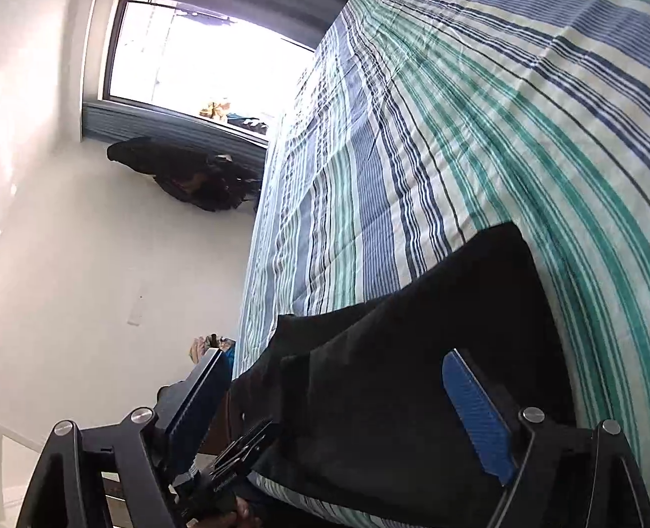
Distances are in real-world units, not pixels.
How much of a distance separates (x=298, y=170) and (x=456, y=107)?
0.523m

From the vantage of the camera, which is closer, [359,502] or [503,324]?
[503,324]

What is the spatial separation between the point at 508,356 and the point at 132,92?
3670 millimetres

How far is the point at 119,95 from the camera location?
237.2 cm

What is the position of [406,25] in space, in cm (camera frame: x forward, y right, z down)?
(42.7, 14.5, -44.3)

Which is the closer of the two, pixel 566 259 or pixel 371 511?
pixel 566 259

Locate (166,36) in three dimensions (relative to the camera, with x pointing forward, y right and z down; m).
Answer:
(2.136, -1.599, -2.285)

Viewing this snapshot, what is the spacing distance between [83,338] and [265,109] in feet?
9.139

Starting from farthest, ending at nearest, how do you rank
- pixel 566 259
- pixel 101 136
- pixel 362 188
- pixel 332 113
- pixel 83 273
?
pixel 101 136, pixel 83 273, pixel 332 113, pixel 362 188, pixel 566 259

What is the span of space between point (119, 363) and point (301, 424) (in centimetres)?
206.3

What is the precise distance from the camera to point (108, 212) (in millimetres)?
2107

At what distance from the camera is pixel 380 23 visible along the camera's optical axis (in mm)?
564

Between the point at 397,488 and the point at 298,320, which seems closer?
the point at 397,488

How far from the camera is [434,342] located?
17.2cm

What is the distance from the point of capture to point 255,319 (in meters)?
0.666

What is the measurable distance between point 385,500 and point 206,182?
2.581 metres

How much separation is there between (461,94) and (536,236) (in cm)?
17.2

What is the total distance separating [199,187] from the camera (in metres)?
2.373

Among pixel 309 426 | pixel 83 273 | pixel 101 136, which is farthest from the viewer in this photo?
pixel 101 136

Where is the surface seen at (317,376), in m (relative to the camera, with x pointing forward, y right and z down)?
(0.285, -0.008, 0.109)

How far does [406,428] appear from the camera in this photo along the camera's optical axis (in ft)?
0.564

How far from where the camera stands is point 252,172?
8.298 ft

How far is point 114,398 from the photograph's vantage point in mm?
1578
